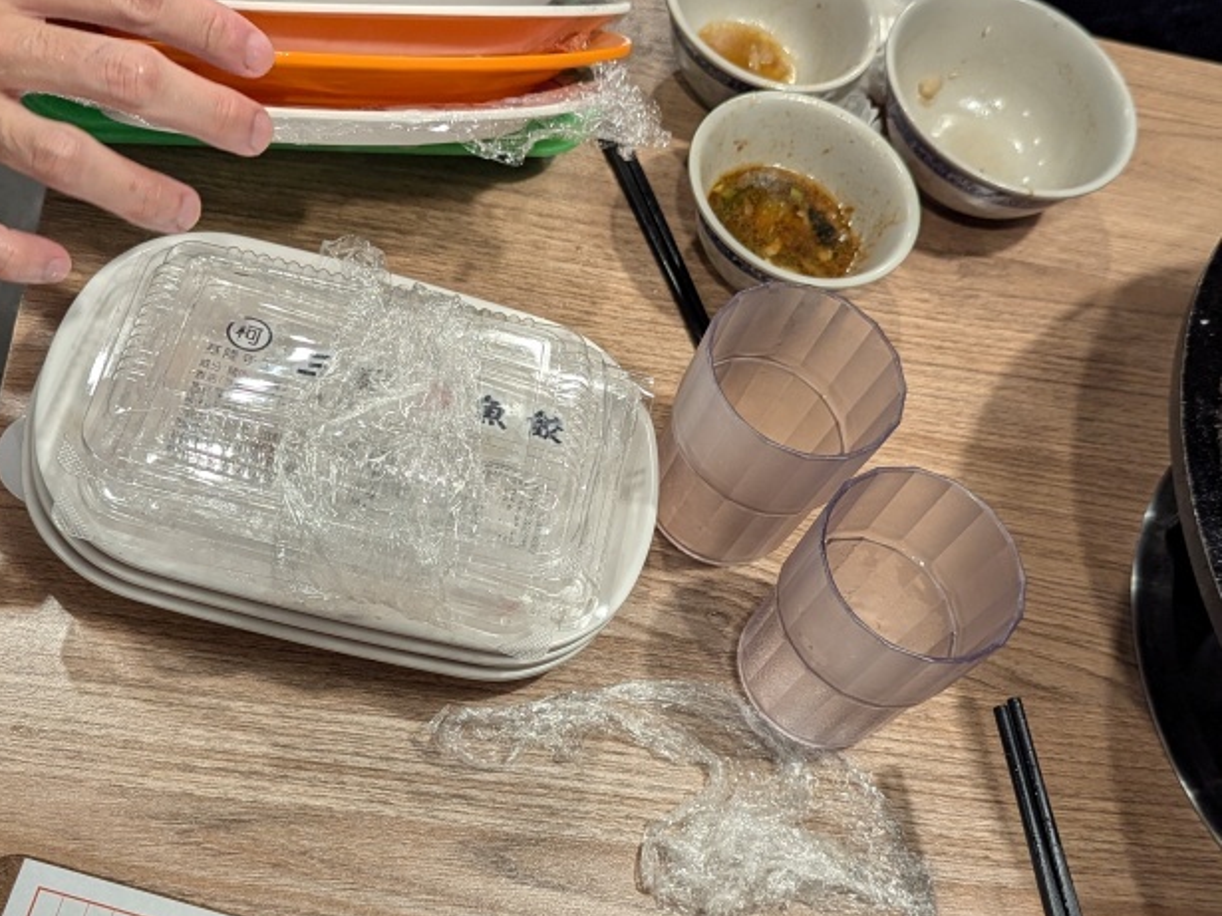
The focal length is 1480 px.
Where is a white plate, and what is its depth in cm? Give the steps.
Pixel: (384, 626)
Edges: (38, 382), (634, 579)
Apparent size = √((634 − 38)² + (579 − 382)²) = 628 px
Physical size ≈ 21.6 cm
Depth = focal length × physical size ÷ apparent size = 1480 × 21.6 ÷ 628 = 50.9 cm
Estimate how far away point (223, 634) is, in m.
0.503
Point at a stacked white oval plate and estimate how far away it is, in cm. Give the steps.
Pixel: (225, 438)
Edges: (34, 390), (648, 539)
Apparent size = √((648 − 34)² + (539 − 390)²) = 632 px
Physical size ≈ 21.1 cm
Depth = focal length × physical size ÷ apparent size = 1480 × 21.1 ÷ 632 = 49.4 cm
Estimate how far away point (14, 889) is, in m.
0.452
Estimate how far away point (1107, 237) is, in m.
0.661
